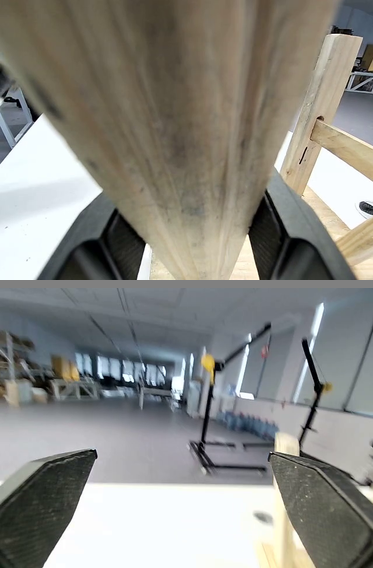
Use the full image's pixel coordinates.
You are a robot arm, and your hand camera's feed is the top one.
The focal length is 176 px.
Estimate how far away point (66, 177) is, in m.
0.308
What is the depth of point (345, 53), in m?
0.180
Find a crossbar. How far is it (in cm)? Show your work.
Pixel: (340, 146)
Edge pixels: (340, 158), (353, 137)
Size in pixels = sqrt((353 - 340)^2 + (158 - 137)^2) = 25 px
Real size: about 2.5 cm
Distance = focal length * real size / size in pixels = 176 * 2.5 / 25 = 17.6 cm
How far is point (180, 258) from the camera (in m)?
0.075
